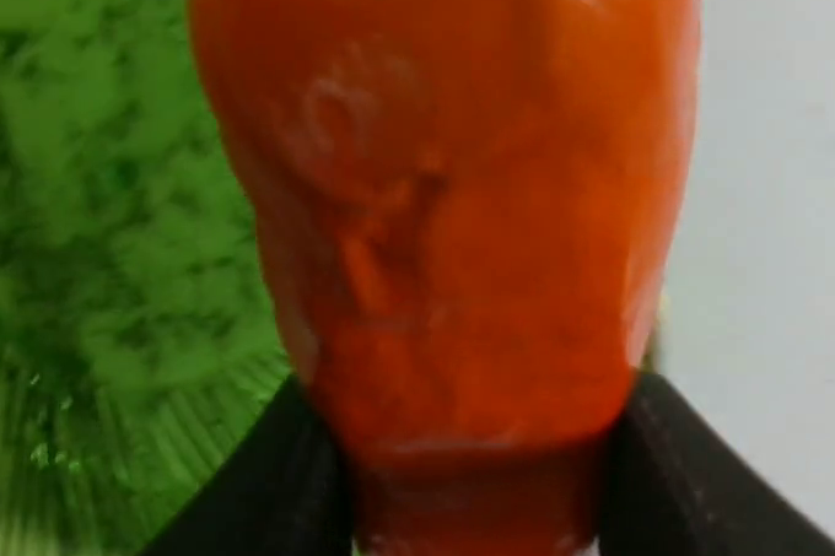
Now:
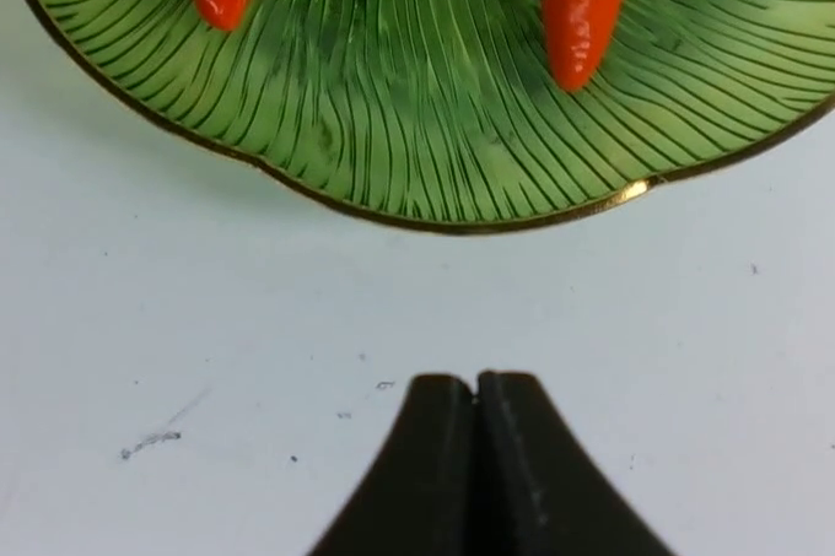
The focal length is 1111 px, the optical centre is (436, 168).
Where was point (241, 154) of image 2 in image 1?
out of view
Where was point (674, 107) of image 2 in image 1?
hidden
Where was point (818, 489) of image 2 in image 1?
out of view
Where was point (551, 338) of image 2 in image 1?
out of view
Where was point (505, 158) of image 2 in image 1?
out of view
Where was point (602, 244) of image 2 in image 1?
out of view
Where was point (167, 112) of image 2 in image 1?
out of view
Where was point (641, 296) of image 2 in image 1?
out of view
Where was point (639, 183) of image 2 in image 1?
out of view
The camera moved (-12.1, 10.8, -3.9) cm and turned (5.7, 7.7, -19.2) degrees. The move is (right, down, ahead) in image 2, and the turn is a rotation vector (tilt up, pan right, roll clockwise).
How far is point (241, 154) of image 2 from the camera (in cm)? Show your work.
Same point in image 1: out of view, so can't triangulate
Estimated depth ≈ 26.2 cm
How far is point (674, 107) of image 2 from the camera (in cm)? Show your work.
Same point in image 1: hidden, so can't triangulate
Estimated depth ≈ 27.4 cm
